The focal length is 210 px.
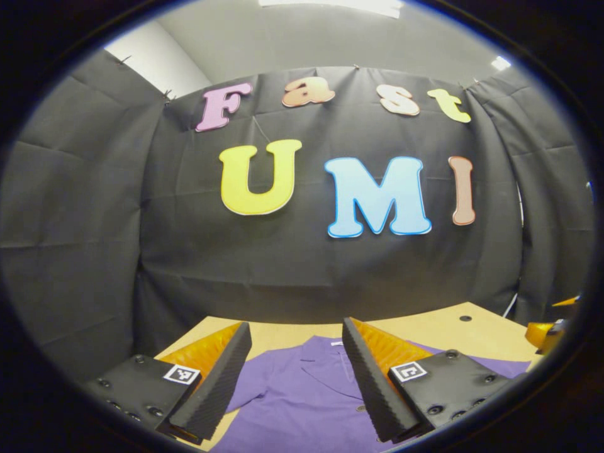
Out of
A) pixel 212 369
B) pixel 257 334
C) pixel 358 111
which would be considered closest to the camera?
pixel 212 369

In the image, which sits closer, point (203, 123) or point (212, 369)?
point (212, 369)

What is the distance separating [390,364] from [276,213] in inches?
29.22

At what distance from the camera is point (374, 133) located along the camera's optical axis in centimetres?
76.5

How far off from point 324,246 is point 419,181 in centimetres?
51.6

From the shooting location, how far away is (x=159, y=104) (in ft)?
3.050

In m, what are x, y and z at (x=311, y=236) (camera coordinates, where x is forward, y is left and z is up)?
(0.771, -0.038, -0.045)

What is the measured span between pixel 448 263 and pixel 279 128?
1052mm

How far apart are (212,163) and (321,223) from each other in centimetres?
61.2

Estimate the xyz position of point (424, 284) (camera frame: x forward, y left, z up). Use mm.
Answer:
(716, -528, -275)

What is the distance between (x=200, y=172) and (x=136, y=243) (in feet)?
1.887

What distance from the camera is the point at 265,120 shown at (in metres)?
0.869

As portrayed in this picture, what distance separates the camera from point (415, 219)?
2.351 ft

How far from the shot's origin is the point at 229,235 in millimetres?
798

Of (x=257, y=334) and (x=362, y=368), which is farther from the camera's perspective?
(x=257, y=334)

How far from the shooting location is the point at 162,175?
0.870 m

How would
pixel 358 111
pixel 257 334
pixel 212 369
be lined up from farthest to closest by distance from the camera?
pixel 358 111 → pixel 257 334 → pixel 212 369

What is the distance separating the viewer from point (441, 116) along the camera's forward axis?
2.385ft

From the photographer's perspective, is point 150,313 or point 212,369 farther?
point 150,313

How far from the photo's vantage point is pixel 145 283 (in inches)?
31.42

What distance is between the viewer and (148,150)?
903 millimetres

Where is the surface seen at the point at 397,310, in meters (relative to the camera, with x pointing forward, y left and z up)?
(0.717, -0.412, -0.401)

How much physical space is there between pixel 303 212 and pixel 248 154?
15.91 inches
